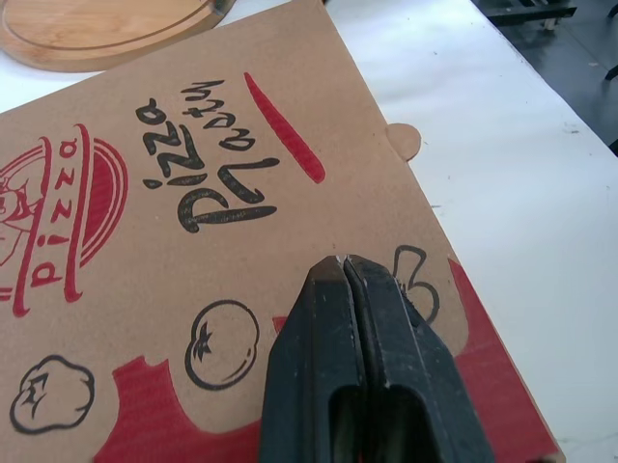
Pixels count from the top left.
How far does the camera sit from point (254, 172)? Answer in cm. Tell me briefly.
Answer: Point (254, 172) lies at roughly 13.2 cm from the camera.
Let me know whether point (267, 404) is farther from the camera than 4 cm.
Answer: yes
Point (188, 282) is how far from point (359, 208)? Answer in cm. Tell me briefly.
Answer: Point (359, 208) and point (188, 282) are 5.6 cm apart.
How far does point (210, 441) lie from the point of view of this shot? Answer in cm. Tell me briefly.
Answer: Looking through the camera, point (210, 441) is about 8.7 cm away.
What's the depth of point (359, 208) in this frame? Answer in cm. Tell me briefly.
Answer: Seen from the camera, point (359, 208) lies at a depth of 11.4 cm.
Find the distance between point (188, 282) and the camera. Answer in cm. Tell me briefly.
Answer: Looking through the camera, point (188, 282) is about 11.4 cm away.
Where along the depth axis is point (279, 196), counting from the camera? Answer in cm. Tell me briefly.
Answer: The range from the camera to point (279, 196) is 12.5 cm.
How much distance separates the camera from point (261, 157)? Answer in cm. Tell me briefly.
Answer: Looking through the camera, point (261, 157) is about 13.5 cm away.
